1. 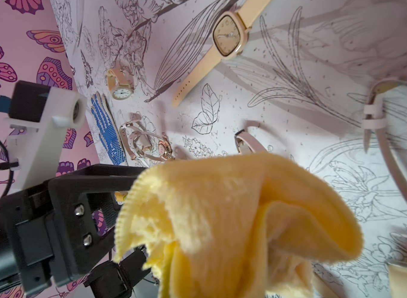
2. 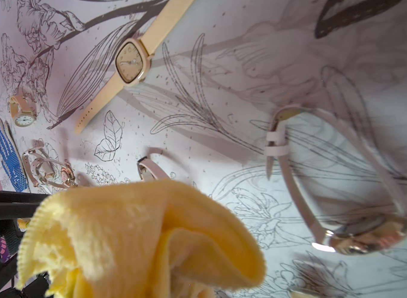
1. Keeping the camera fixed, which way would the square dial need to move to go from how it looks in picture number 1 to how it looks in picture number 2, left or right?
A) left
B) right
A) left
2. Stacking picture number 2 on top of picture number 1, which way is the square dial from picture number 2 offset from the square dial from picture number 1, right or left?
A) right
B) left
B) left
